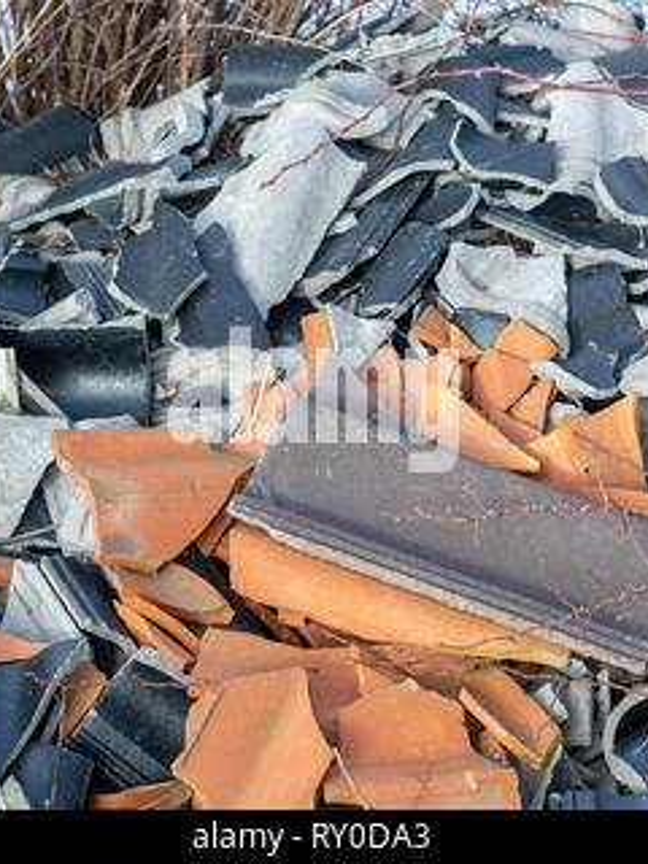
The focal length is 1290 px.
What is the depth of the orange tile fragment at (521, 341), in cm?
374.4
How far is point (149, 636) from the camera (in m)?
3.045
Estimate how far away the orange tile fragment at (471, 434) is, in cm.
341.4
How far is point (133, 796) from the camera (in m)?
2.752
